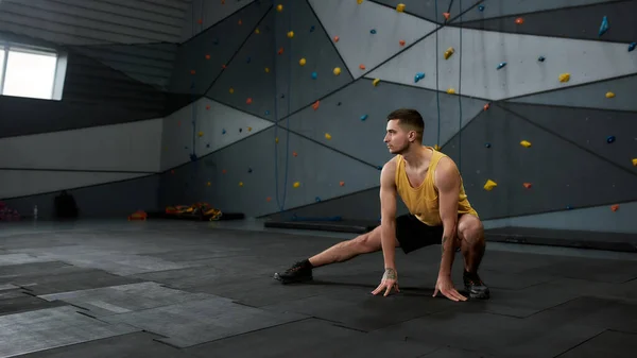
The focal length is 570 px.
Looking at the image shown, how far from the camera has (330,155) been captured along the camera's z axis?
802cm

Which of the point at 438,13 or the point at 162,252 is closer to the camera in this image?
the point at 162,252

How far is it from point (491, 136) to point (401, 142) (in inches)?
155

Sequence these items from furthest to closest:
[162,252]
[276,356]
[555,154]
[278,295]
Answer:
[555,154], [162,252], [278,295], [276,356]

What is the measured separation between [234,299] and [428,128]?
4.67 metres

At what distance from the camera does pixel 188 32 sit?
34.2 ft

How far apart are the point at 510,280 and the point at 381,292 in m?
0.93

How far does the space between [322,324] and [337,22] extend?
6.30 meters

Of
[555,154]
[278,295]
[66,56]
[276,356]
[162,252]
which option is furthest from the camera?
[66,56]

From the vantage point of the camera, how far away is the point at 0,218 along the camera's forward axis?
8.79 meters

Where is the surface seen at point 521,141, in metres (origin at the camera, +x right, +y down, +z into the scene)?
(2.20, -0.40, 6.21)

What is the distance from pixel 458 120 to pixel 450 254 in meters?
4.17

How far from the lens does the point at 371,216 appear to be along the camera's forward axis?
24.5ft

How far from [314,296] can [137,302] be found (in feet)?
2.84

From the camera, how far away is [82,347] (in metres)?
1.96

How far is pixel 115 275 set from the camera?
11.7ft

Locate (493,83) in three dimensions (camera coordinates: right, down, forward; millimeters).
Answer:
(1964, -1075, 6445)

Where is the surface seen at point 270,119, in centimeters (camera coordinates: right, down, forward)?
(-75, -92, 887)

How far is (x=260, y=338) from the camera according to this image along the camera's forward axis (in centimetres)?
210

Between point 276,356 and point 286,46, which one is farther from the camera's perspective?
point 286,46

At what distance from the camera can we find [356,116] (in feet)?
25.2

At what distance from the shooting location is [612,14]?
5.68m

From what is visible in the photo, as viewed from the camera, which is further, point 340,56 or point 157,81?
point 157,81
